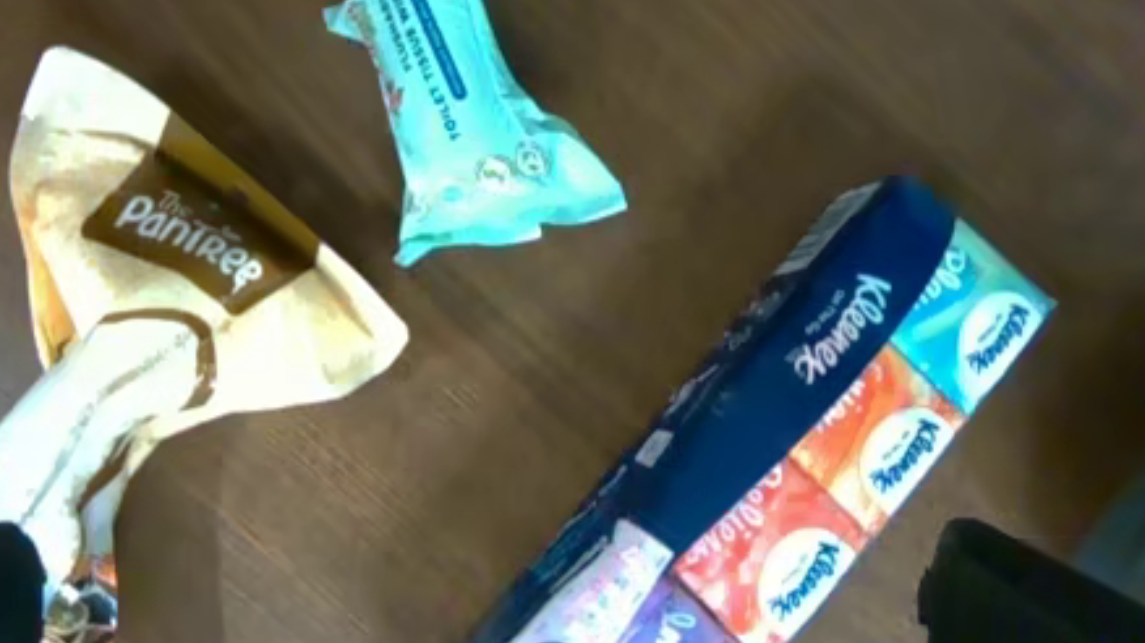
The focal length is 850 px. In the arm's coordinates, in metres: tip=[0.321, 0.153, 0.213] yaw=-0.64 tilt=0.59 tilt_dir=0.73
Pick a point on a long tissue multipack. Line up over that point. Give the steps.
Long tissue multipack: at (686, 573)
Where the gripper would land: (432, 432)
Gap right in the picture ≈ 0.078 m
Gap up in the picture ≈ -0.039 m
Picture right, in the arm's axes = (cos(yaw), sin(yaw)) = (cos(-0.64), sin(-0.64)) = (0.802, -0.597)
Picture up, in the arm's axes = (-sin(yaw), cos(yaw)) = (0.597, 0.802)
Move = gap right × picture right + gap up × picture up = 0.078 × (0.802, -0.597) + (-0.039) × (0.597, 0.802) = (0.039, -0.078) m
Goal = tip + move = (0.321, 0.153) + (0.039, -0.078) = (0.360, 0.075) m
Distance to move = √(0.039² + (-0.078)²) = 0.087 m
Already lined up (within 0.02 m)? 0.087 ≥ 0.02, so no
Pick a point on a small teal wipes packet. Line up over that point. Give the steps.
Small teal wipes packet: at (505, 176)
Where the gripper would land: (432, 432)
Gap right in the picture ≈ 0.021 m
Gap up in the picture ≈ 0.088 m
Picture right, in the arm's axes = (cos(yaw), sin(yaw)) = (cos(-0.64), sin(-0.64)) = (0.802, -0.597)
Picture up, in the arm's axes = (-sin(yaw), cos(yaw)) = (0.597, 0.802)
Move = gap right × picture right + gap up × picture up = 0.021 × (0.802, -0.597) + 0.088 × (0.597, 0.802) = (0.069, 0.058) m
Goal = tip + move = (0.321, 0.153) + (0.069, 0.058) = (0.390, 0.211) m
Distance to move = √(0.069² + 0.058²) = 0.090 m
Already lined up (within 0.02 m)? 0.090 ≥ 0.02, so no
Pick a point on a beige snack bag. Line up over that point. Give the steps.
Beige snack bag: at (210, 320)
Where the gripper would land: (432, 432)
Gap right in the picture ≈ -0.074 m
Gap up in the picture ≈ 0.039 m
Picture right, in the arm's axes = (cos(yaw), sin(yaw)) = (cos(-0.64), sin(-0.64)) = (0.802, -0.597)
Picture up, in the arm's axes = (-sin(yaw), cos(yaw)) = (0.597, 0.802)
Move = gap right × picture right + gap up × picture up = -0.074 × (0.802, -0.597) + 0.039 × (0.597, 0.802) = (-0.036, 0.075) m
Goal = tip + move = (0.321, 0.153) + (-0.036, 0.075) = (0.285, 0.228) m
Distance to move = √((-0.036)² + 0.075²) = 0.083 m
Already lined up (within 0.02 m)? 0.083 ≥ 0.02, so no
